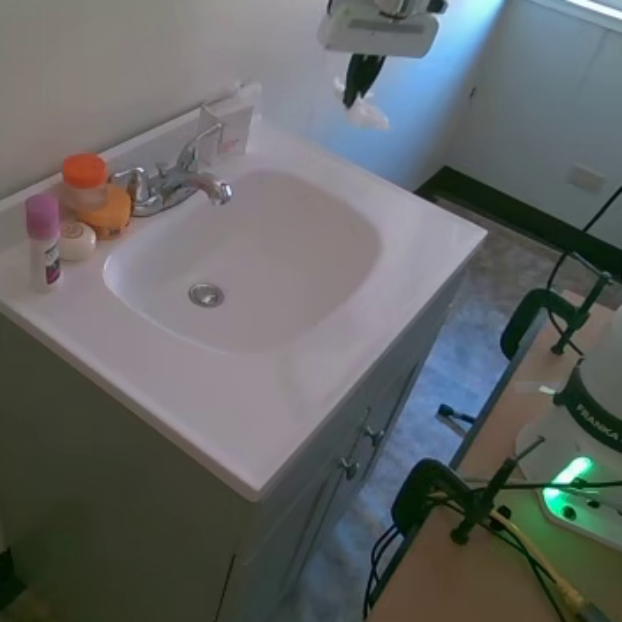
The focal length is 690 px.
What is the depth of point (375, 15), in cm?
103.7
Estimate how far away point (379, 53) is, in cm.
109.2
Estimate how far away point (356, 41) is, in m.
1.059
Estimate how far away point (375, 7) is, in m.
1.029
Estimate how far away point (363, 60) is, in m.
1.098
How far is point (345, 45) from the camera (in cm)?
105.7
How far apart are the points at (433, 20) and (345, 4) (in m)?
0.158
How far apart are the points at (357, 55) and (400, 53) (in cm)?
7.2
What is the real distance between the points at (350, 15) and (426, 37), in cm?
15.3
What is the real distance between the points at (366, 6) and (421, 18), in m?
0.097
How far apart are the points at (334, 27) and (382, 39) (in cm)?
9.2
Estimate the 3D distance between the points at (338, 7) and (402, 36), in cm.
13.0
